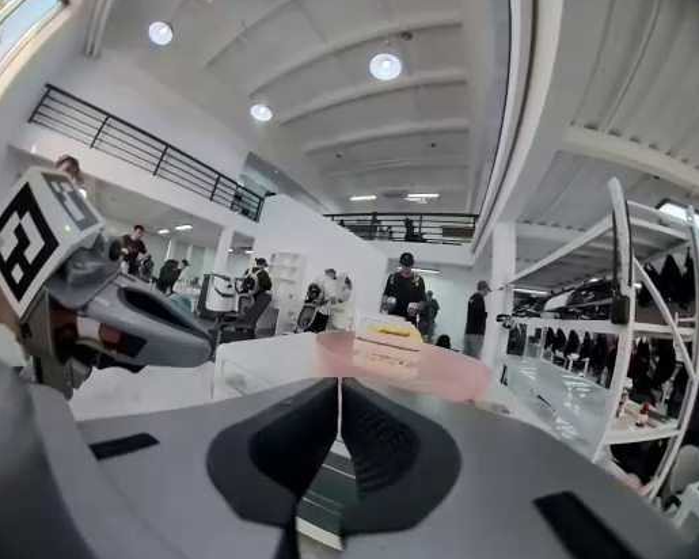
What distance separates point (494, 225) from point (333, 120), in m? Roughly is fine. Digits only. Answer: 5.1
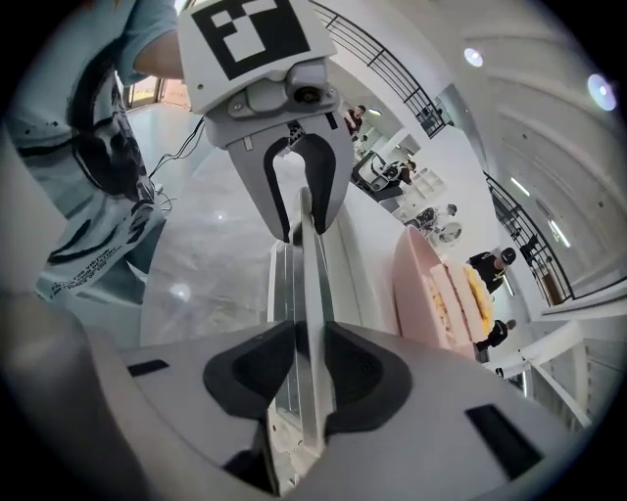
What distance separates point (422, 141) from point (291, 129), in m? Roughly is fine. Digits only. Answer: 6.2
